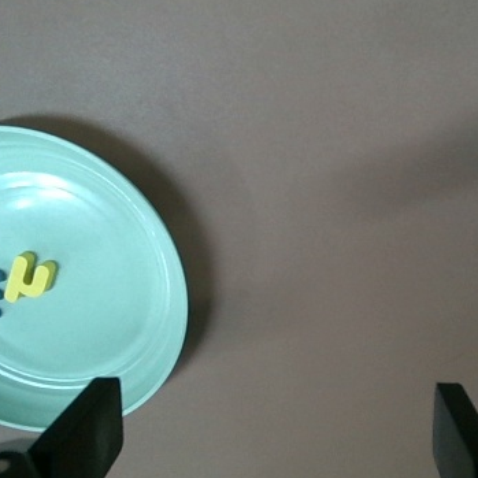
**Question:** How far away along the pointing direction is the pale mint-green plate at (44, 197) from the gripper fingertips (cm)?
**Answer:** The axial distance from the jaws to the pale mint-green plate at (44, 197) is 16.1cm.

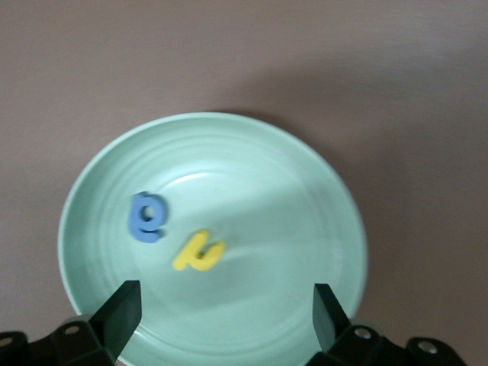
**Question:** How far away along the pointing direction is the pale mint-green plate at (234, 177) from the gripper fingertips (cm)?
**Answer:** The axial distance from the jaws to the pale mint-green plate at (234, 177) is 4.1cm.

